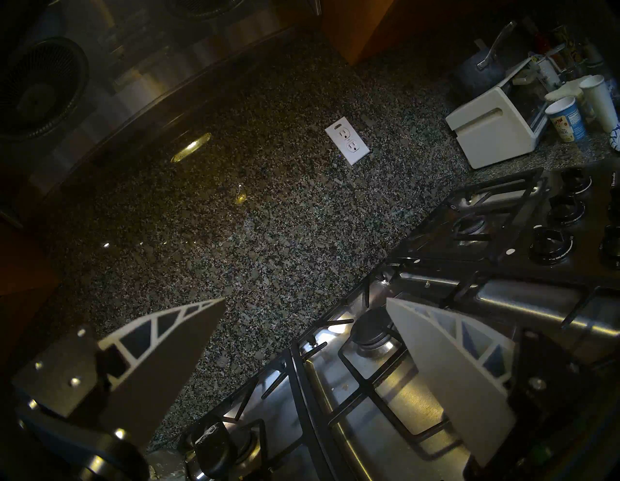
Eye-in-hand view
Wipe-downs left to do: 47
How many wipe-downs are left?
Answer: 47 wipe-downs
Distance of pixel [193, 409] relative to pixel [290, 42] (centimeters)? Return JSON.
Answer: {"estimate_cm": 94.5}
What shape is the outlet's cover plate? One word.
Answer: Rectangular
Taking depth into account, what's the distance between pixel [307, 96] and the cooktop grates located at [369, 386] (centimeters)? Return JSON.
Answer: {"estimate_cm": 61.5}
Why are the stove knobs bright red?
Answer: They aren't red; they're black.
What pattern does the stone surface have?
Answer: It has a dark, speckled granite pattern.
